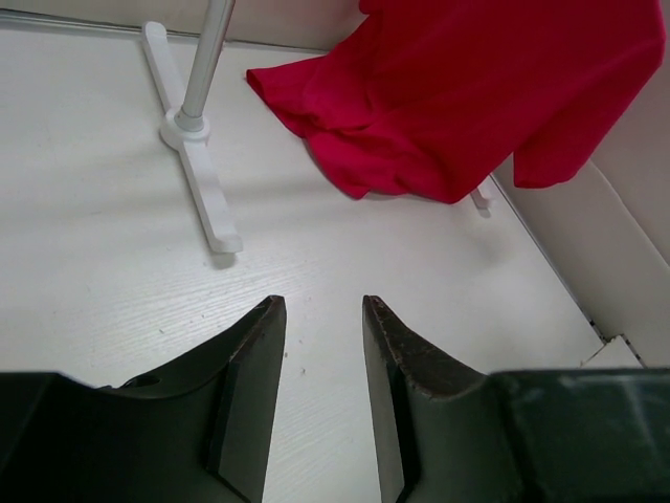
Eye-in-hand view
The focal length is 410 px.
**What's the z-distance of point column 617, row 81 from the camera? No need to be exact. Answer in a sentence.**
Point column 617, row 81 appears at a camera distance of 51 centimeters.

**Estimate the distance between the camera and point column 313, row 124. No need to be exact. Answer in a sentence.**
From the viewpoint of this photo, point column 313, row 124 is 64 centimeters away.

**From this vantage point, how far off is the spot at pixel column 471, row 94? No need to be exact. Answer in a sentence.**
The photo places the spot at pixel column 471, row 94 at a depth of 65 centimeters.

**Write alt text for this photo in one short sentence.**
An open black gripper points toward a red cloth hanging above a white surface, near a stand with a pole.

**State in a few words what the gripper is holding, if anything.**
Nothing; it's open and empty

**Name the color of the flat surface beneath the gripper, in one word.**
White

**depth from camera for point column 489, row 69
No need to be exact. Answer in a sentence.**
Point column 489, row 69 sits 62 centimeters from the camera.

